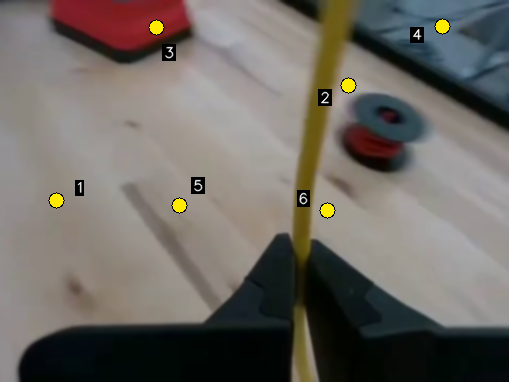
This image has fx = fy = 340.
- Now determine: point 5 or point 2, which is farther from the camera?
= point 2
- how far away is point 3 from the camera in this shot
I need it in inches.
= 13.9
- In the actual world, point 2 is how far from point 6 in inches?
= 7.4
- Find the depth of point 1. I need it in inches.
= 8.7
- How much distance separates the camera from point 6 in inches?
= 9.7
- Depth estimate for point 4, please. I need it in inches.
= 109.1
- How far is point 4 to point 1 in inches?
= 131.7
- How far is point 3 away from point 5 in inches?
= 8.6
